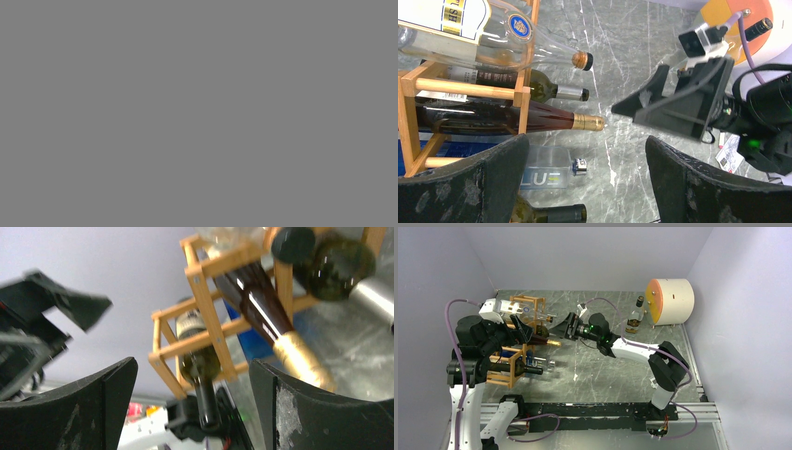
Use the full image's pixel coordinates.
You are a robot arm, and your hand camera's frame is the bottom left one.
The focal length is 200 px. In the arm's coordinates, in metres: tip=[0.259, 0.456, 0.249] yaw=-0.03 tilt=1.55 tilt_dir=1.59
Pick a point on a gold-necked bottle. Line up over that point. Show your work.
Gold-necked bottle: pixel (265, 315)
Spot straight below the gripper: (374, 409)
Offset right in the picture ≈ 0.006 m, after correcting for the viewing angle (in raw pixels, the point is left of the landing spot)
Offset up in the picture ≈ 0.079 m
Picture right, in the arm's axes = (cos(yaw), sin(yaw)) = (cos(-0.03), sin(-0.03)) = (1.000, -0.030)
Picture up, in the arm's axes = (-sin(yaw), cos(yaw)) = (0.030, 1.000)
Move = offset right × picture right + offset up × picture up = 0.006 × (1.000, -0.030) + 0.079 × (0.030, 1.000) = (0.008, 0.079) m
New position = tip + move = (0.259, 0.456) + (0.008, 0.079) = (0.267, 0.535) m
Distance to move = √(0.008² + 0.079²) = 0.079 m
Already lined up (within 0.02 m)? 0.079 ≥ 0.02, so no
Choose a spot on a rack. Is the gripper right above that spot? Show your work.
Rack: pixel (204, 296)
Spot straight below the gripper: (374, 409)
Offset right in the picture ≈ -0.030 m
Offset up in the picture ≈ 0.116 m
Picture right, in the arm's axes = (cos(yaw), sin(yaw)) = (cos(-0.03), sin(-0.03)) = (1.000, -0.030)
Picture up, in the arm's axes = (-sin(yaw), cos(yaw)) = (0.030, 1.000)
Move = offset right × picture right + offset up × picture up = -0.030 × (1.000, -0.030) + 0.116 × (0.030, 1.000) = (-0.027, 0.117) m
New position = tip + move = (0.259, 0.456) + (-0.027, 0.117) = (0.232, 0.573) m
Distance to move = √((-0.027)² + 0.117²) = 0.120 m
Lined up (within 0.02 m)? 0.120 ≥ 0.02, so no
